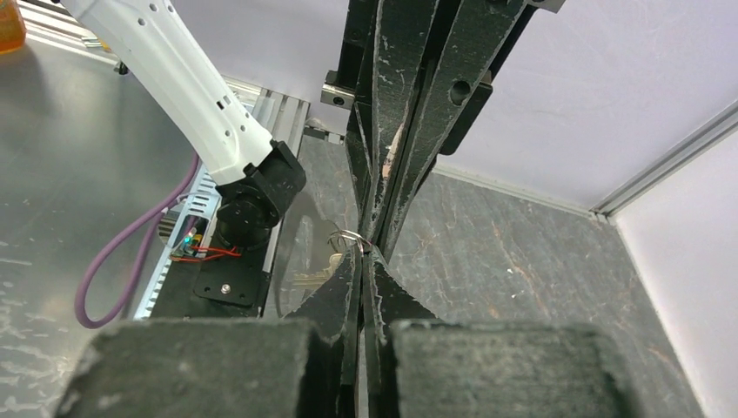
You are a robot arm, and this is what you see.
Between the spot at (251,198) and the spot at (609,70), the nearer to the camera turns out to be the spot at (251,198).
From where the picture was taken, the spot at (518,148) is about 764 millimeters away.
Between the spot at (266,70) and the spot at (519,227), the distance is 540 millimeters.
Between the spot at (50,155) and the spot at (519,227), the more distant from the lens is the spot at (519,227).
